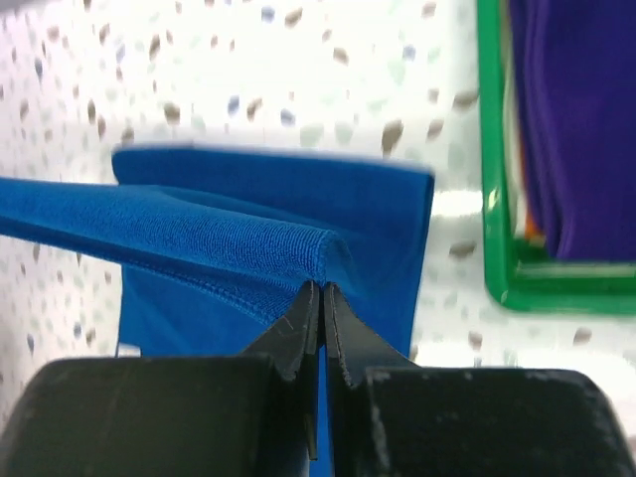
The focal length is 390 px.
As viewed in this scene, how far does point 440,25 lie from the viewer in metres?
0.28

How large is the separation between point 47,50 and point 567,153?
1.745ft

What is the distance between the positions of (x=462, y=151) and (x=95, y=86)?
1.255 ft

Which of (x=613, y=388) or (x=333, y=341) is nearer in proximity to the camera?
(x=333, y=341)

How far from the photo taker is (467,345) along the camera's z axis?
284mm

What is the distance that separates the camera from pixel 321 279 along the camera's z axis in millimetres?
147

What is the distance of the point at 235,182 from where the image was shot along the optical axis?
1.131 ft

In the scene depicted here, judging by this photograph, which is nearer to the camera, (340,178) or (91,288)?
(340,178)

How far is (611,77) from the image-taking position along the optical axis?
0.21 metres

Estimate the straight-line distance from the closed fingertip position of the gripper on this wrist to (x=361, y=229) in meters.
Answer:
0.16

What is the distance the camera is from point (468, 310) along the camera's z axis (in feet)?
0.93

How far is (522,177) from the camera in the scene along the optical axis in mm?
233

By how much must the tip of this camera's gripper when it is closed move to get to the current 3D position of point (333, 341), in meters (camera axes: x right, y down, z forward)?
(0.003, 0.004, -0.061)

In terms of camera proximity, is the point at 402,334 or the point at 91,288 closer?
the point at 402,334

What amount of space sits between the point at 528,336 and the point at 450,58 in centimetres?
20.4

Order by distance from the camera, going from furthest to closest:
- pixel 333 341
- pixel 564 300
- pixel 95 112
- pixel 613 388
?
pixel 95 112 → pixel 613 388 → pixel 564 300 → pixel 333 341

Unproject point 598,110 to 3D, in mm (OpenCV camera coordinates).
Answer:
(148, -72, 209)

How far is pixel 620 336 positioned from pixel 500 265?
0.355 ft

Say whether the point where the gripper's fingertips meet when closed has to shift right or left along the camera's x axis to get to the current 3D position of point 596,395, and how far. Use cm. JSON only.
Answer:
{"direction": "right", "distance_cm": 2.4}

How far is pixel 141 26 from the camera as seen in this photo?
1.264 feet

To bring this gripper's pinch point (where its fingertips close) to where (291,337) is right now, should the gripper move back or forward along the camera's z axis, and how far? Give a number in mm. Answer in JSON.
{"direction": "back", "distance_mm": 59}

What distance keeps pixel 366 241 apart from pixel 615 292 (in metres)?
0.16

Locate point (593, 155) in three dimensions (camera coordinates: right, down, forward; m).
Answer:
(0.144, -0.048, 0.207)

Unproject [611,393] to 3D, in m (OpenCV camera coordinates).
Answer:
(0.186, 0.097, 0.252)

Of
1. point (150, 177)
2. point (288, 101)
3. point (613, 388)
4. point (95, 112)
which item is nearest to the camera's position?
point (613, 388)

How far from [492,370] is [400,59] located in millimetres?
302

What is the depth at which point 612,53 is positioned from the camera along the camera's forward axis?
0.21m
